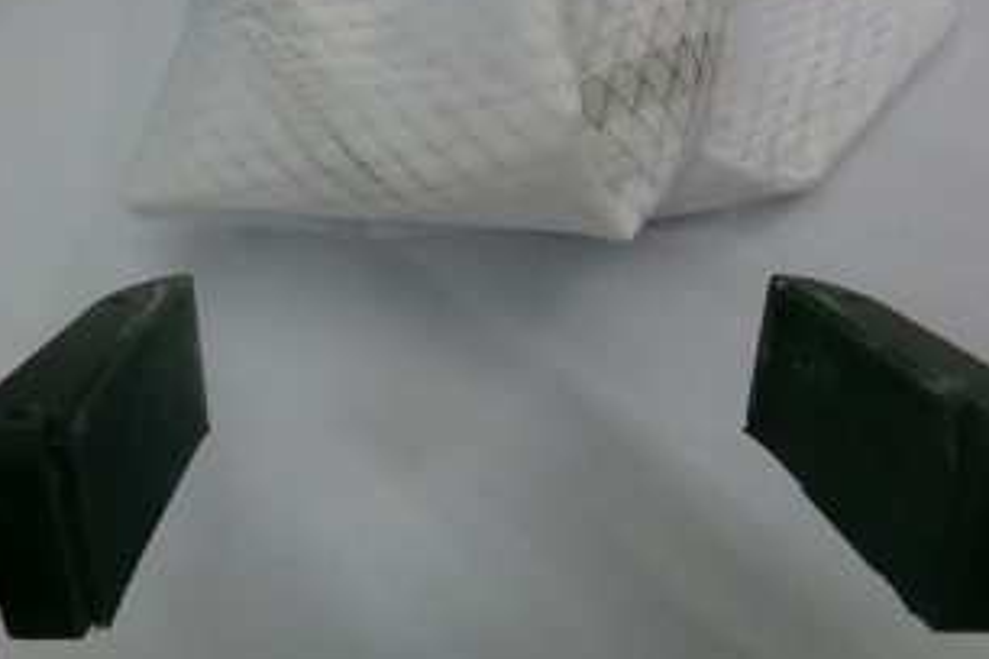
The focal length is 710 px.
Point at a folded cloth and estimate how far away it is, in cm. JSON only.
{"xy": [515, 62], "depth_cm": 11.7}
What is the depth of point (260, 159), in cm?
13.5
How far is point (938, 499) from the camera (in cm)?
6.8
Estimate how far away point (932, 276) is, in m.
0.148
